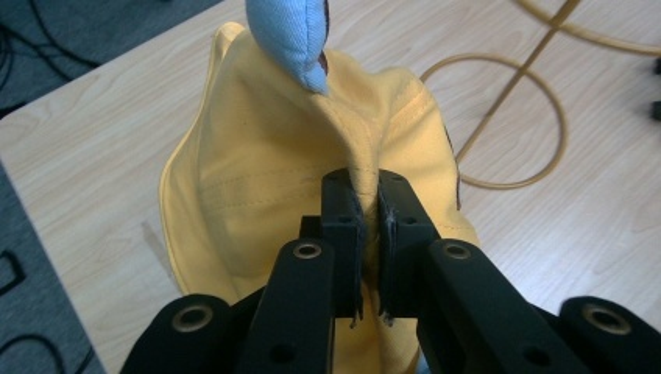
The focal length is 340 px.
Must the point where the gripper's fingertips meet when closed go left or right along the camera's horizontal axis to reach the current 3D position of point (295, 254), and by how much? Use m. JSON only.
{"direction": "left", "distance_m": 0.017}

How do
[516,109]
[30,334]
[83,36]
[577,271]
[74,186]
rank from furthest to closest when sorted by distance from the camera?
[83,36] > [30,334] > [516,109] > [74,186] > [577,271]

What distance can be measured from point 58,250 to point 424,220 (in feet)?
1.146

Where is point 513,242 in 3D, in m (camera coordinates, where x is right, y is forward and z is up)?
(0.166, 0.305, -0.050)

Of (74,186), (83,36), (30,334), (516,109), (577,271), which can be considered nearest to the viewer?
(577,271)

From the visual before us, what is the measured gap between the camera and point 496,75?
0.368m

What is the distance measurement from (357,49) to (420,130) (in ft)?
0.875

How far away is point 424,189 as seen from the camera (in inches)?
5.53

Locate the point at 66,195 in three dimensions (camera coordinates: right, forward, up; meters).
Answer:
(-0.252, 0.319, -0.008)

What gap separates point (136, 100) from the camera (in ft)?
1.170

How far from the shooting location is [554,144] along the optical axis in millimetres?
339

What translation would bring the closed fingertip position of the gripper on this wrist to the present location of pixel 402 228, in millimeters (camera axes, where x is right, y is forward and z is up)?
(7, -34, -2)

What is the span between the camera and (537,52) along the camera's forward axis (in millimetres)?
256

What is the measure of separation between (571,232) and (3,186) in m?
1.376

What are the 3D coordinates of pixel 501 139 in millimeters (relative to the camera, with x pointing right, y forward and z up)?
(172, 341, 48)

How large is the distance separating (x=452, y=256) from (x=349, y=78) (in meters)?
0.085

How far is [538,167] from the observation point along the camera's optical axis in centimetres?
32.9

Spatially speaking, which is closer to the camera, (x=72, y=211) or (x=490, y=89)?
(x=72, y=211)

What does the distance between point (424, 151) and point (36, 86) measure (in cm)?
144.2

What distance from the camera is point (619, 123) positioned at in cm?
34.9

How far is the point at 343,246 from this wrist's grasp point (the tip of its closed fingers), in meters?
0.034

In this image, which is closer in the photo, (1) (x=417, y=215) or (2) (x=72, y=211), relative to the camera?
(1) (x=417, y=215)

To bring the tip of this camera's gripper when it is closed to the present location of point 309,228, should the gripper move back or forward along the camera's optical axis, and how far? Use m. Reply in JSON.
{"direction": "back", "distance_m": 0.024}

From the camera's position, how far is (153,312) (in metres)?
0.283

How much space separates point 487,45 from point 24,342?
1.197 meters

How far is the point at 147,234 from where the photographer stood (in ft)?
1.006

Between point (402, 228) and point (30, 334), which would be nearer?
point (402, 228)
